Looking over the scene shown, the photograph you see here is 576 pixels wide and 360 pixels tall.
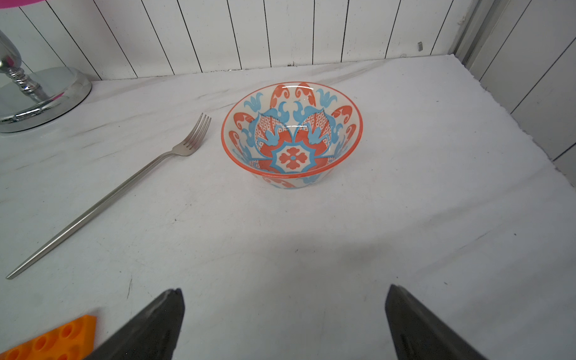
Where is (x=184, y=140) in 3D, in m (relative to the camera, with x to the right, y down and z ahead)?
(-0.131, -0.046, 0.265)

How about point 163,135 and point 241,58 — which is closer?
point 163,135

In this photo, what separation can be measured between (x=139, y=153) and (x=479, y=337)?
356 mm

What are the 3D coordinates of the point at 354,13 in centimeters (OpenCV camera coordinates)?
(10.4, -24.5, 33.8)

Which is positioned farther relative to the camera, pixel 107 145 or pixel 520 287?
pixel 107 145

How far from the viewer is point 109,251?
185 millimetres

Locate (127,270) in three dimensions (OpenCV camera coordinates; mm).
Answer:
(-135, 71, 174)

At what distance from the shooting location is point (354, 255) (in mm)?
172

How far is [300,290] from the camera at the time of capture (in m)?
0.159

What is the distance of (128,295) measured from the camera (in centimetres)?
16.2

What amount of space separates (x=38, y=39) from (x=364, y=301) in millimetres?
623

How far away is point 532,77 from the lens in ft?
0.877

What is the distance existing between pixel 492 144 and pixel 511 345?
18.8 centimetres

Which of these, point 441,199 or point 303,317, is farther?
point 441,199

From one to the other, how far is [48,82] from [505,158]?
0.664 meters

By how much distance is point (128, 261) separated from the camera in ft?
0.586

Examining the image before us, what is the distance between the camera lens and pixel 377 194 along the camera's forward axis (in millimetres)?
205

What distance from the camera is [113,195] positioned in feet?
0.719

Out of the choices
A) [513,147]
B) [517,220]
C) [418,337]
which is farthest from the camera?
[513,147]

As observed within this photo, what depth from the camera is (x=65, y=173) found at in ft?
0.813

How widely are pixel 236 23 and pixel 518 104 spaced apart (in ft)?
1.364

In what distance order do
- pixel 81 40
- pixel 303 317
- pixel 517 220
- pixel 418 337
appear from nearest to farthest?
1. pixel 418 337
2. pixel 303 317
3. pixel 517 220
4. pixel 81 40

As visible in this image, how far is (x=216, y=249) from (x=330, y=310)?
0.102m
